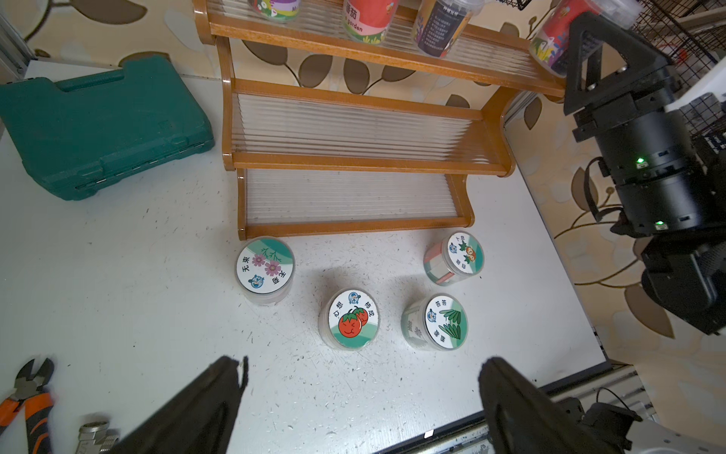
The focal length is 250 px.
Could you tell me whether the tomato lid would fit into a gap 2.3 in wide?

no

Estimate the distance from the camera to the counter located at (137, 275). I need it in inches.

15.1 in

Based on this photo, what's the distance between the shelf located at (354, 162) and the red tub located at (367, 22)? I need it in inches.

6.2 in

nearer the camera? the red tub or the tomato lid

the red tub

